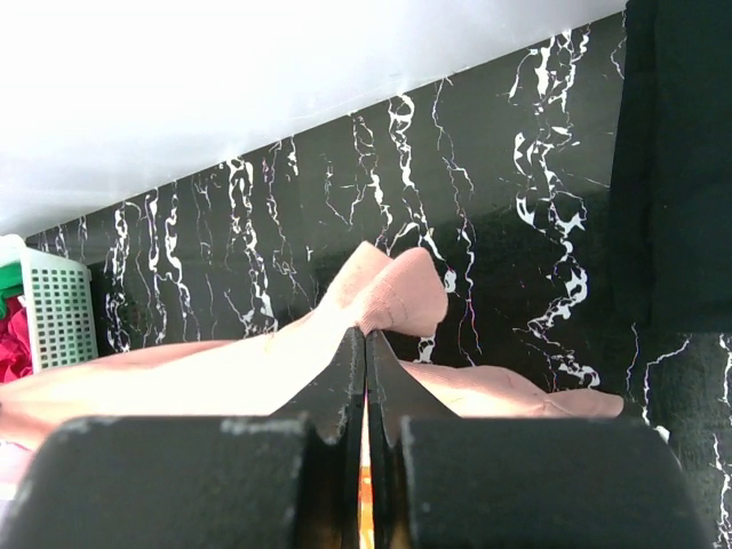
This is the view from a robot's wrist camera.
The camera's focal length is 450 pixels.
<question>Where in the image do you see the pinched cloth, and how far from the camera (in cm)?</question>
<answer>(394,293), 18.6 cm</answer>
